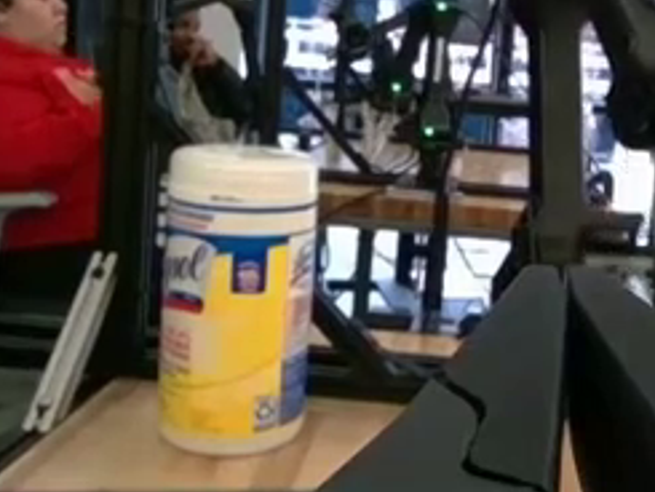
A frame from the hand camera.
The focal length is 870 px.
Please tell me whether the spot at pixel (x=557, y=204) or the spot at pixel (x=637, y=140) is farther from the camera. spot at pixel (x=557, y=204)
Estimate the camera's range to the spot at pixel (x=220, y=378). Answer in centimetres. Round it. 64
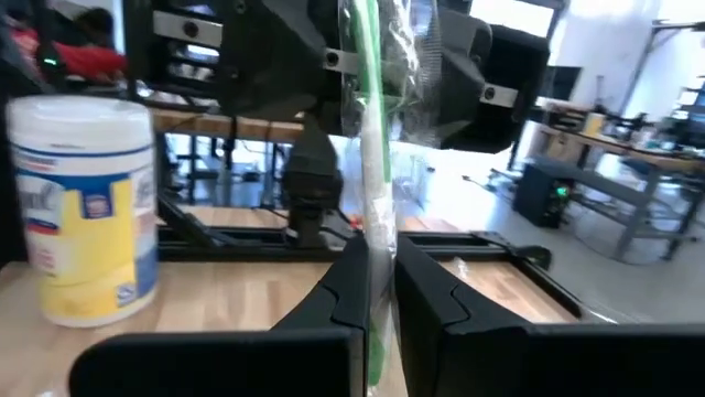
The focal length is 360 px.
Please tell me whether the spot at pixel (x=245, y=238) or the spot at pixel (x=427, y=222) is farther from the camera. spot at pixel (x=427, y=222)
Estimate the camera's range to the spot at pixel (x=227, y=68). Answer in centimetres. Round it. 15
